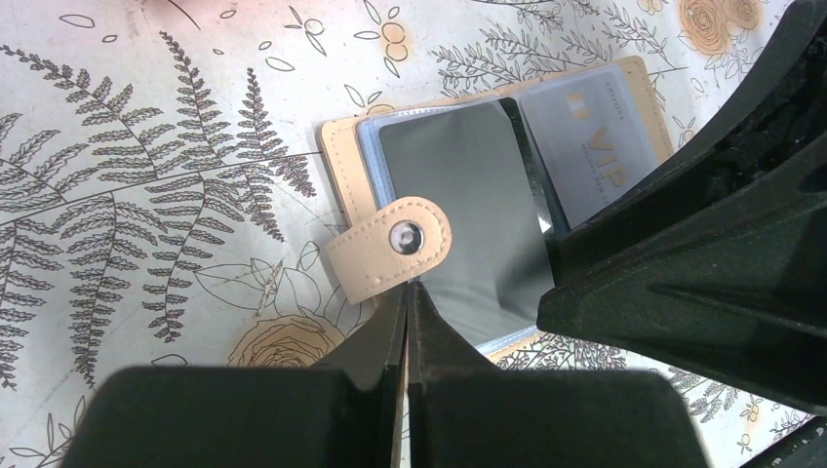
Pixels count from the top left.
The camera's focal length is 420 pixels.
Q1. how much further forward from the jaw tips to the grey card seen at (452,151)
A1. 4.5 centimeters

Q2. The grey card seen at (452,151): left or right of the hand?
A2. right

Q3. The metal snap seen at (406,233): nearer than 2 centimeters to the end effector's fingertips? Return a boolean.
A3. false

